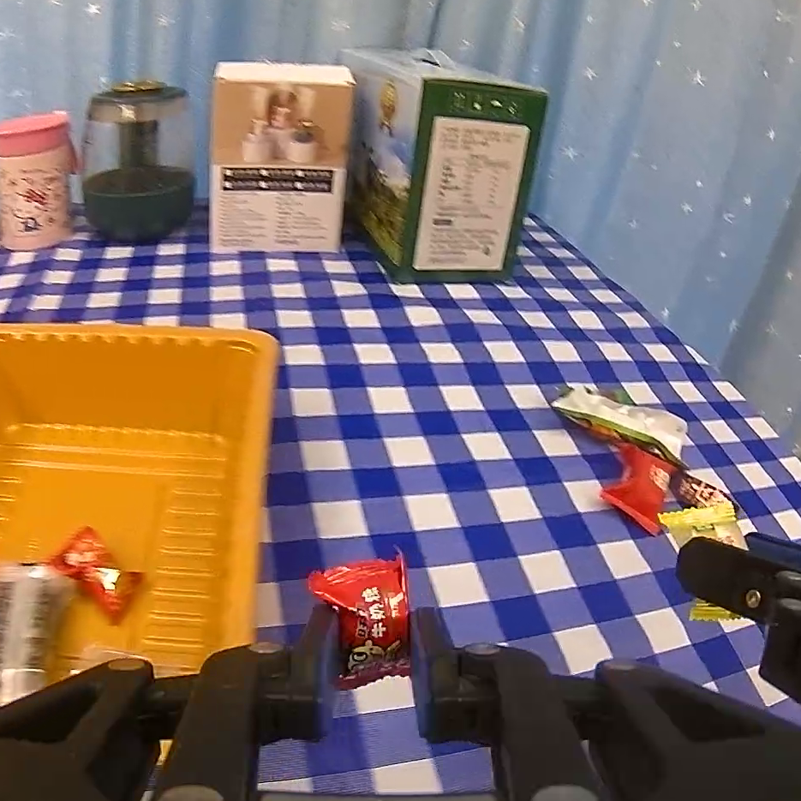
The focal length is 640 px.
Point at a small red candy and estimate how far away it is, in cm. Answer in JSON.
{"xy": [367, 621], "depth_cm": 14.6}
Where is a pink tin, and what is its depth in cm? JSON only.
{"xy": [32, 180], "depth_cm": 55.7}
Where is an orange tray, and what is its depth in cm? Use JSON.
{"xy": [259, 437], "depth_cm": 32.2}
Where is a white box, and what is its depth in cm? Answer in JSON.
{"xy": [280, 171], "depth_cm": 58.0}
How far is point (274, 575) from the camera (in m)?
0.339
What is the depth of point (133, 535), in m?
0.344
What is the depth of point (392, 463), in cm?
41.7
